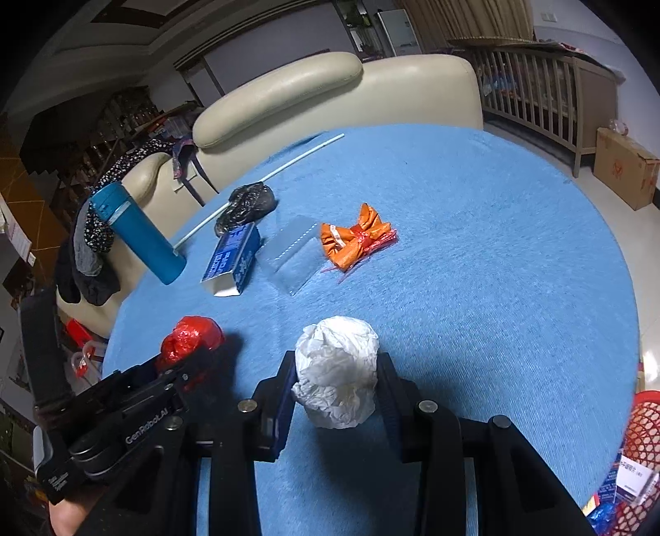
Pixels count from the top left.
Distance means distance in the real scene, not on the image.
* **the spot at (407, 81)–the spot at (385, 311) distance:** 678 millimeters
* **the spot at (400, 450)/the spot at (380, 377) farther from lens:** the spot at (380, 377)
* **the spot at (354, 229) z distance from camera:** 255 millimeters
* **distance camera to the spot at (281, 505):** 132 millimeters
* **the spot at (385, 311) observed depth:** 208 millimeters
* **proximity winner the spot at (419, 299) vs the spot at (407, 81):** the spot at (419, 299)
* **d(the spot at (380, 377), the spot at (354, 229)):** 183 millimeters
